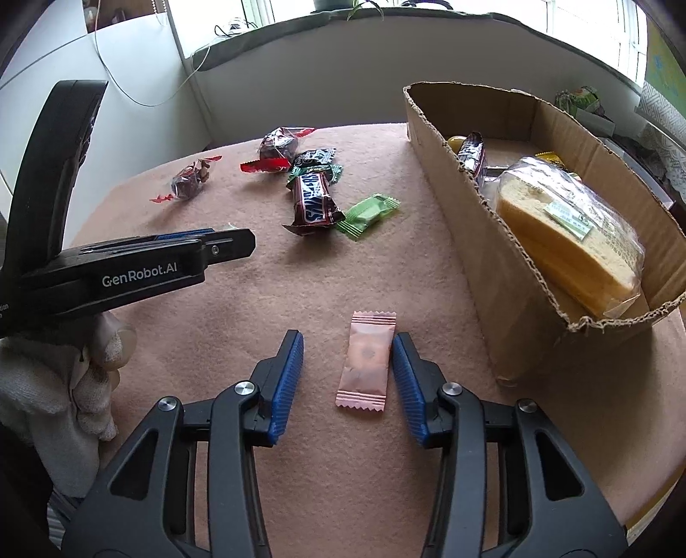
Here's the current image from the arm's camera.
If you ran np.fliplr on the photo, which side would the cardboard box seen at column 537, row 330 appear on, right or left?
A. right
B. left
B
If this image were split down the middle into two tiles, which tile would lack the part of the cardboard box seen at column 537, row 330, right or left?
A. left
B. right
A
